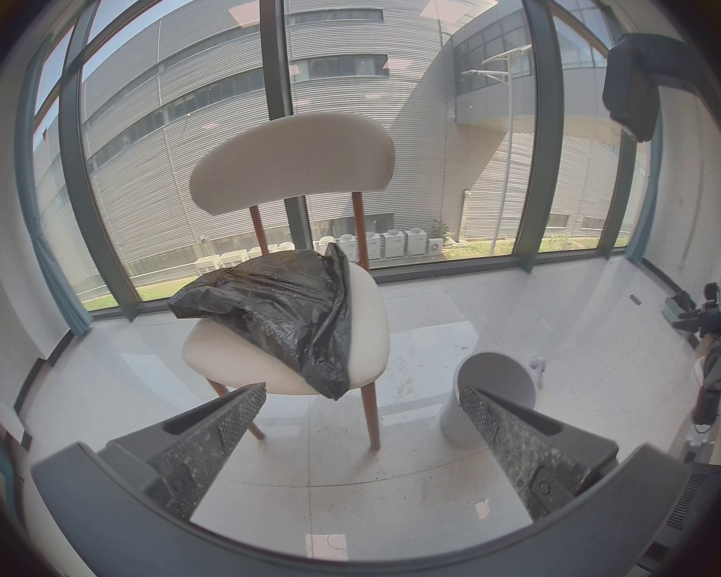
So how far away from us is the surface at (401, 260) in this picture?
48.1 inches from the camera.
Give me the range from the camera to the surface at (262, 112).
About 26.2 inches from the camera.
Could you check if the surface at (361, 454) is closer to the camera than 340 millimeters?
No.
